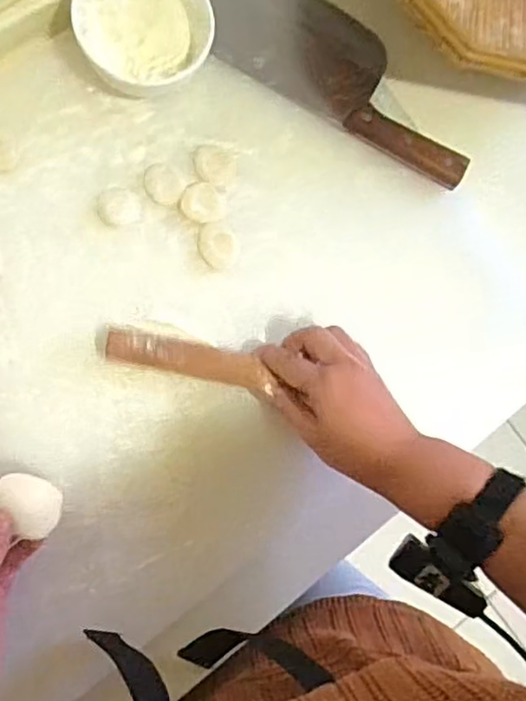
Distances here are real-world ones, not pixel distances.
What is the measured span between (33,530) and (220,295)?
251mm

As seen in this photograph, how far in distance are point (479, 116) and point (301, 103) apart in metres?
0.171

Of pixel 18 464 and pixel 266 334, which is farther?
pixel 266 334

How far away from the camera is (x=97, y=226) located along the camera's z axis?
54.1 cm

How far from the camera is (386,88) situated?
2.020ft

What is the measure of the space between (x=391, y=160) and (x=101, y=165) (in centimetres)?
26.7

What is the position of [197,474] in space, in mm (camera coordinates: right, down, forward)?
(-57, 107, 529)

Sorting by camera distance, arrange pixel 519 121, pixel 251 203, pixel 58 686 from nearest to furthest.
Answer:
pixel 58 686 → pixel 251 203 → pixel 519 121

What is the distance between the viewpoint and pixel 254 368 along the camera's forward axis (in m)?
0.526

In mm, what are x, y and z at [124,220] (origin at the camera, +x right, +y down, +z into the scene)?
(-122, -114, 545)

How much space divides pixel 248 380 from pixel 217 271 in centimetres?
10.4

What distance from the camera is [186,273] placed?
1.808 feet

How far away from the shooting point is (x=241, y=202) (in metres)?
0.565

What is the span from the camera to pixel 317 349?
0.496 m

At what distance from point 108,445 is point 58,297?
0.441ft

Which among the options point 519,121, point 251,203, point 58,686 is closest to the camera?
point 58,686

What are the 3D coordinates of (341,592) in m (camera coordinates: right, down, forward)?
(0.080, 0.246, 0.625)

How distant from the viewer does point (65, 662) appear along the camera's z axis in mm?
490

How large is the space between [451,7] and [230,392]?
367mm

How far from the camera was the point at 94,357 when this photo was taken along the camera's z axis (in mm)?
527

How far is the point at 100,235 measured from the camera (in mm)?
540

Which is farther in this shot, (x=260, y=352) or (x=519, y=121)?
(x=519, y=121)

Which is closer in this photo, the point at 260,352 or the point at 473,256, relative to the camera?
the point at 260,352
